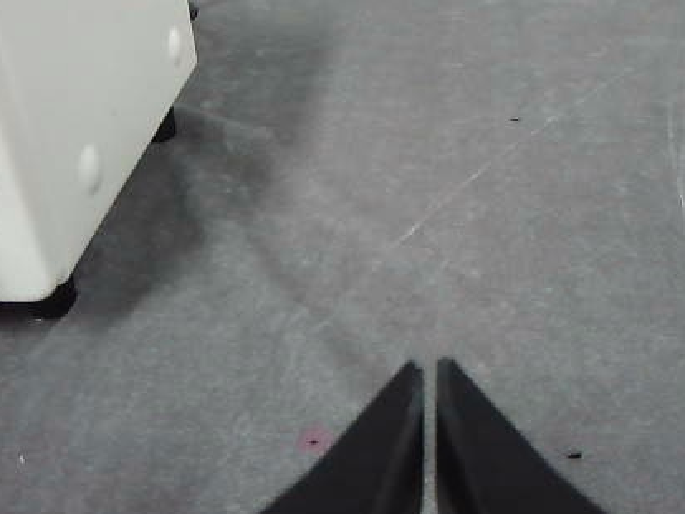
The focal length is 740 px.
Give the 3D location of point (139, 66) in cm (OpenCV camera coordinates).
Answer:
(-9.0, -8.6, 34.2)

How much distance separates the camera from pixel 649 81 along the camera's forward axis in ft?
1.560

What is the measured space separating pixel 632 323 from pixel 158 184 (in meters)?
0.240

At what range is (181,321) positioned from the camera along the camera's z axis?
0.309 metres

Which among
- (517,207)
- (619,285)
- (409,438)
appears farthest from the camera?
(517,207)

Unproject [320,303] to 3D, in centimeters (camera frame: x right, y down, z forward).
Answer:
(-0.9, 1.9, 31.4)

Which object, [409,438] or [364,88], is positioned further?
[364,88]

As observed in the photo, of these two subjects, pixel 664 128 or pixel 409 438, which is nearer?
pixel 409 438

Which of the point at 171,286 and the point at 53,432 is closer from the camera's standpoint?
the point at 53,432

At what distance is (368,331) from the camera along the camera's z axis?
30.0 cm

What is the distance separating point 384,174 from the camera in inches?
15.45

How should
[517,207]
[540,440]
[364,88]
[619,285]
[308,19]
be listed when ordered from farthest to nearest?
[308,19]
[364,88]
[517,207]
[619,285]
[540,440]

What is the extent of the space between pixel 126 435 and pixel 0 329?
0.262 ft

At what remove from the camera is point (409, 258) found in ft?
1.100

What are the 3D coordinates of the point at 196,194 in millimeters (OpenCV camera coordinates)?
(-73, -32, 382)

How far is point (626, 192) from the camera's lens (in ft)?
1.217

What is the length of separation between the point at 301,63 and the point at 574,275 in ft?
0.872

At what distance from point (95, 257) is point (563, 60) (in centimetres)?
33.8

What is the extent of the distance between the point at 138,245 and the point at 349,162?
0.387 ft

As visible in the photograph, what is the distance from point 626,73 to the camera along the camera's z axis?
0.486m

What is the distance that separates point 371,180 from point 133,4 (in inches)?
5.46

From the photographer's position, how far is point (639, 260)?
328 mm

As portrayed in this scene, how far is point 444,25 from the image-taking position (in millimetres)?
560
